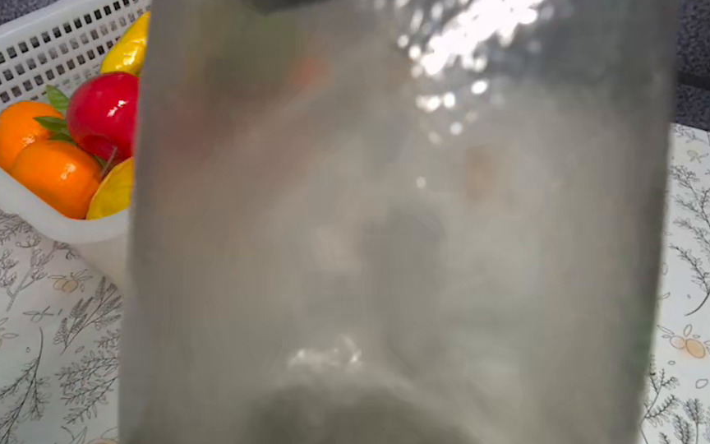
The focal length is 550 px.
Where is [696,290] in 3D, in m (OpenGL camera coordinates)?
(0.232, -0.042, -0.402)

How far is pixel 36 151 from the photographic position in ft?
1.254

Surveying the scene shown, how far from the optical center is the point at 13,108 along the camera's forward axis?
1.361 feet

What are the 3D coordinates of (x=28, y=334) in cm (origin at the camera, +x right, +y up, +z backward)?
(-21.6, -6.9, -35.6)

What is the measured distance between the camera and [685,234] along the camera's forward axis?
439 mm

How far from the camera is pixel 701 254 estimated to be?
42.6cm

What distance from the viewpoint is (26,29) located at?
1.421ft

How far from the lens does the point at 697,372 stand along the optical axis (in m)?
0.359

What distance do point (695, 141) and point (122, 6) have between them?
1.770 ft

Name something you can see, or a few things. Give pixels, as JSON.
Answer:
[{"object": "grey spray bottle", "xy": [380, 246]}]

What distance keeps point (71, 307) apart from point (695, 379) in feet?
1.314

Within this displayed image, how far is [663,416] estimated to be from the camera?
33.9cm

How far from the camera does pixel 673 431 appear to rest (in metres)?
0.333
